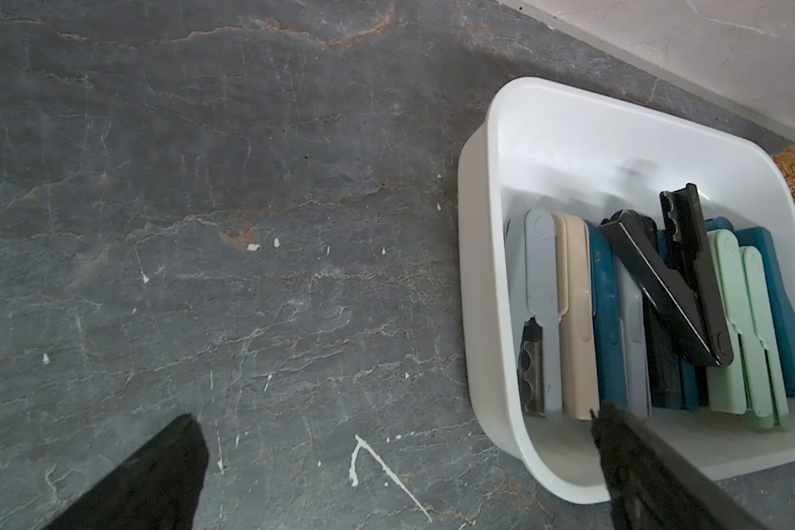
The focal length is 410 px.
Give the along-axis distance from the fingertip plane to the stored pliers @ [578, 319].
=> roughly 167 mm
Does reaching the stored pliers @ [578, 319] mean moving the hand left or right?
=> right
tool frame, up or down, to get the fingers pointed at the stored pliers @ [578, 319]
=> down
